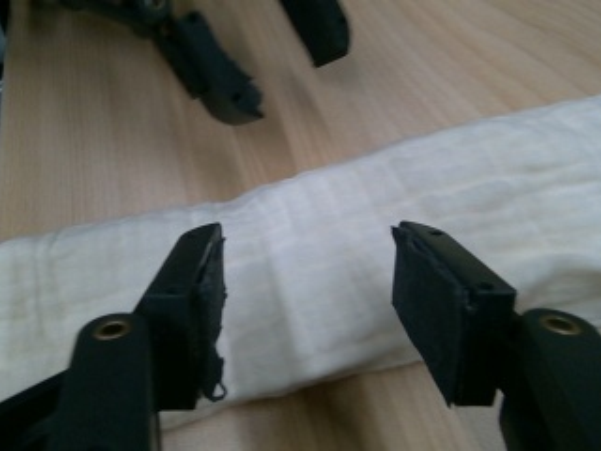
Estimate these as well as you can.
camera range gap the point at (539, 59) over the point at (305, 288) (cm): 5.4
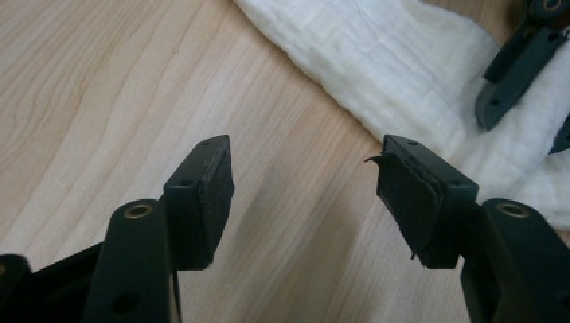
camera range gap the point at (304, 136) over the point at (258, 295) (cm): 2.3
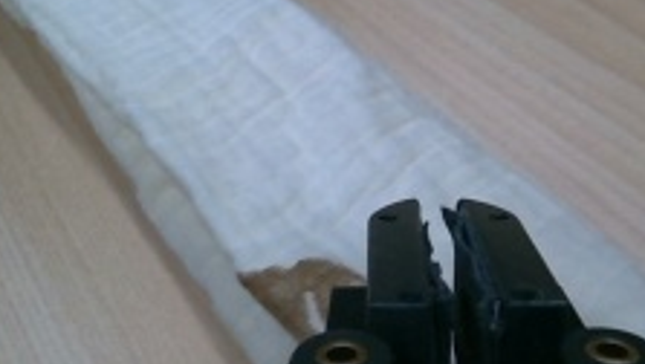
camera range gap the point at (88, 278) over the point at (374, 325) (cm): 10.0
